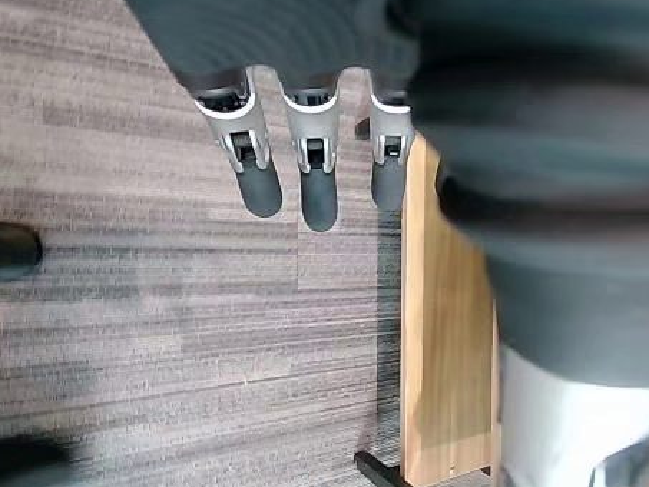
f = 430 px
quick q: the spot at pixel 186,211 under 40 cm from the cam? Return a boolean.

false

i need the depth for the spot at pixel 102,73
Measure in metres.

Relative to the camera, the spot at pixel 102,73 sits at a depth of 0.537 m.

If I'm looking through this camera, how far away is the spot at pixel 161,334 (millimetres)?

The distance between the lens and the spot at pixel 161,334 is 559 mm.

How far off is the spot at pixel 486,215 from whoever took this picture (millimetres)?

The spot at pixel 486,215 lies at roughly 61 mm from the camera.

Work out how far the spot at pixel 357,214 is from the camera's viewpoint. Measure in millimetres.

The camera is separated from the spot at pixel 357,214 by 699 mm.

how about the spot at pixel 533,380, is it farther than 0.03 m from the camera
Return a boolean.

true

